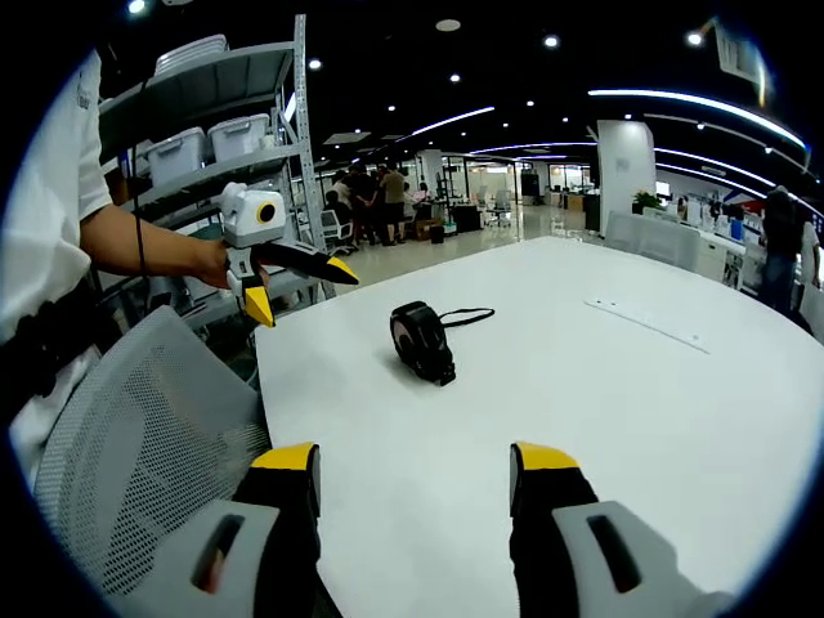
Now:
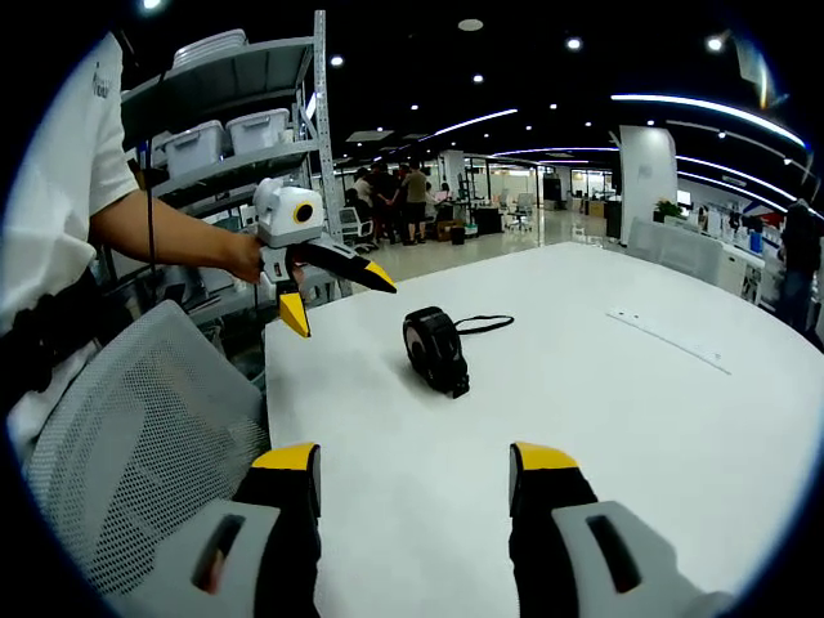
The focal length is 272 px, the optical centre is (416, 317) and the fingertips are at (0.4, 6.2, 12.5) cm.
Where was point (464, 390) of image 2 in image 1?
[451, 378]
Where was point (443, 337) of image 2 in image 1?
[429, 329]
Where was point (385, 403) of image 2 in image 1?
[377, 399]
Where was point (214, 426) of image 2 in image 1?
[213, 430]
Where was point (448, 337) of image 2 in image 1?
[433, 329]
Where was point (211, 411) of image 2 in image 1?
[210, 414]
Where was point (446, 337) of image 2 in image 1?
[431, 329]
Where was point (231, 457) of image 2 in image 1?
[230, 460]
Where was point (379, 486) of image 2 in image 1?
[374, 485]
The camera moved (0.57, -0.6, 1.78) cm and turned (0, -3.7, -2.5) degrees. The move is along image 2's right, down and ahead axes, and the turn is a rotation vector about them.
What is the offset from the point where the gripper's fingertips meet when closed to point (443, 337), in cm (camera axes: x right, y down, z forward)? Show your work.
Same point in image 1: (429, 329)
Lens distortion: small
With the camera's turn undone = (429, 329) rotated by (0, 3.7, 2.5) degrees = (446, 330)
Shift in y = 330 - 337 = -7 px, too small to triangulate
Estimated depth: about 29.7 cm
Right of the camera = (x - centre x) * depth / focal length = (443 - 416) * 29.7 / 272 = 2.9 cm
Down from the camera = (y - centre y) * depth / focal length = (337 - 317) * 29.7 / 272 = 2.2 cm
From the fingertips = (right, down, depth) - fingertips = (2.9, 2.2, 29.7) - (0.4, 6.2, 12.5) = (2.5, -4.0, 17.2) cm
Between the fingers? no
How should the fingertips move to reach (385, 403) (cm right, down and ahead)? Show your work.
Same point in image 1: (377, 399)
Lens distortion: small
With the camera's turn undone = (377, 399) rotated by (0, 3.7, 2.5) degrees = (391, 397)
Shift in x = 391 - 385 = 6 px, too small to triangulate
Estimated depth: about 30.6 cm
Right of the camera: about -3.6 cm
Down from the camera: about 10.1 cm
From the fingertips = (right, down, depth) - fingertips = (-3.6, 10.1, 30.6) - (0.4, 6.2, 12.5) = (-4.0, 3.9, 18.1) cm
Between the fingers? no
